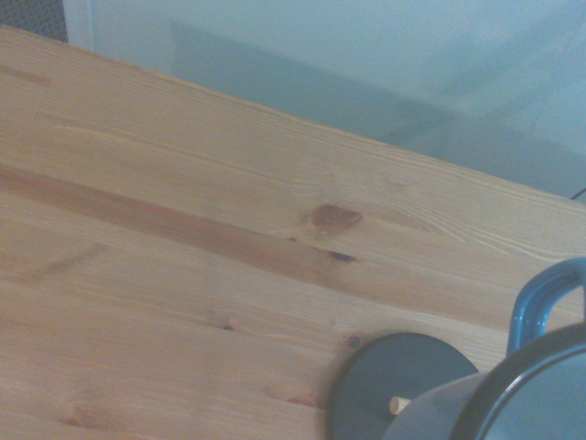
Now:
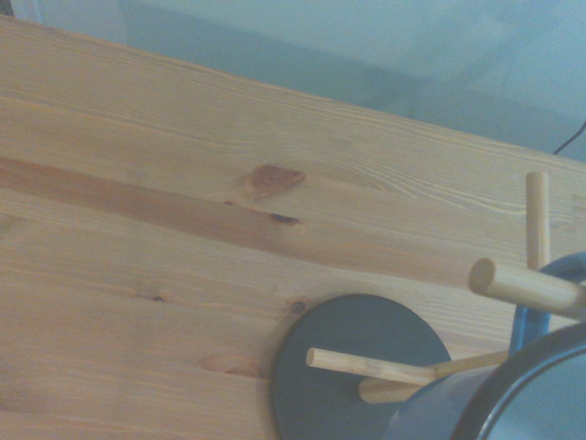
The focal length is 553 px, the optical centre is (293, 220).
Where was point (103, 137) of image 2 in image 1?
[180, 172]
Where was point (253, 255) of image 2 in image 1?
[313, 290]
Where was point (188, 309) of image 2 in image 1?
[254, 339]
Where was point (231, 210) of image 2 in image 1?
[294, 246]
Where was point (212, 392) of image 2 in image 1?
[275, 419]
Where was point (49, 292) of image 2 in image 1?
[131, 318]
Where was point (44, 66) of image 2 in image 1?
[129, 103]
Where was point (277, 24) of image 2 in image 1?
[321, 55]
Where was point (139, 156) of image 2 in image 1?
[213, 192]
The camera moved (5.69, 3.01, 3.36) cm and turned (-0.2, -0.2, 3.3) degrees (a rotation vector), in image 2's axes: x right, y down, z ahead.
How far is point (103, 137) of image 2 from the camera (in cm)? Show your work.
Same point in image 1: (180, 172)
Lens distortion: small
Corrected for the turn = (180, 172) rotated by (0.2, 0.2, -3.3) degrees = (179, 177)
Shift in x = 179 - 103 = 76 px
Pixels from centre = 179 - 293 = -114 px
Depth = (focal length * move right - pixels from centre * move ahead) / shift = (553 * 5.69 - (-114) * 3.36) / 76 = (3146.57 - (-383.04)) / 76 = 3529.61 / 76 = 46.4 cm
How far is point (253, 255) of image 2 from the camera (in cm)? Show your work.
Same point in image 1: (313, 290)
Lens distortion: small
Corrected for the turn = (313, 290) rotated by (0.2, 0.2, -3.3) degrees = (319, 287)
Shift in x = 319 - 253 = 66 px
Pixels from centre = 319 - 293 = 26 px
Depth = (focal length * move right - pixels from centre * move ahead) / shift = (553 * 5.69 - 26 * 3.36) / 66 = (3146.57 - 87.36) / 66 = 3059.21 / 66 = 46.4 cm
